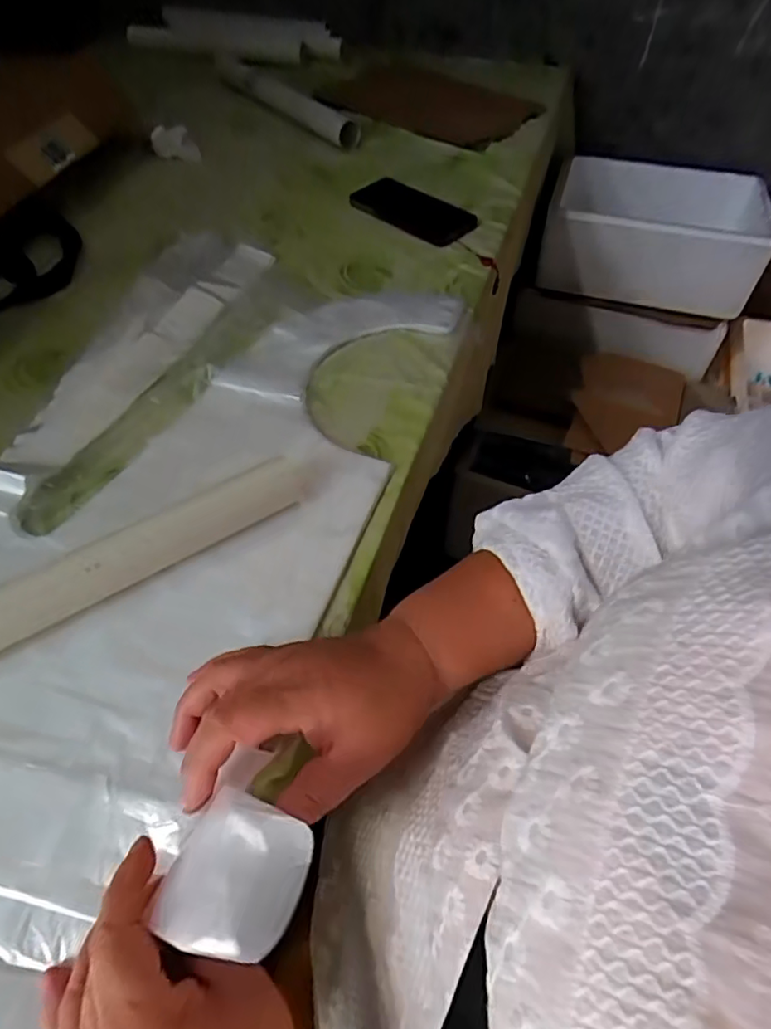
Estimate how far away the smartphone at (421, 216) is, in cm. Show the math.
Edges: (360, 188), (467, 234)
Real size parallel to the image plane ≈ 15.0 cm
Apparent size = √((467 - 360)² + (234 - 188)²) = 116 px
Focal length ≈ 570 px
Depth = focal length × real size / apparent size = 570 × 15.0 / 116 = 73.7 cm
